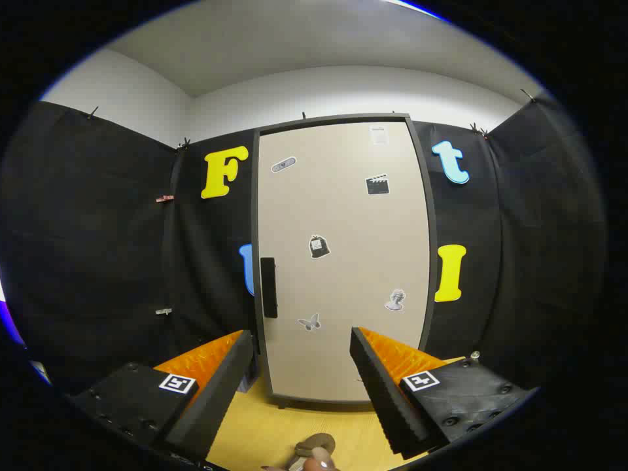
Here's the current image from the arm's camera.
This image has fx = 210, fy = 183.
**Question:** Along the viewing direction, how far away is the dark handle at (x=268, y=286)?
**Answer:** 0.448 m

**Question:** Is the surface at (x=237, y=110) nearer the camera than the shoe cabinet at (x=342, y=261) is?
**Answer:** no

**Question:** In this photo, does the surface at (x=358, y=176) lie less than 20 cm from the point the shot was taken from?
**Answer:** no

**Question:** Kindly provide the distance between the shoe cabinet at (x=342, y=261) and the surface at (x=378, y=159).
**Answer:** 0.260 m

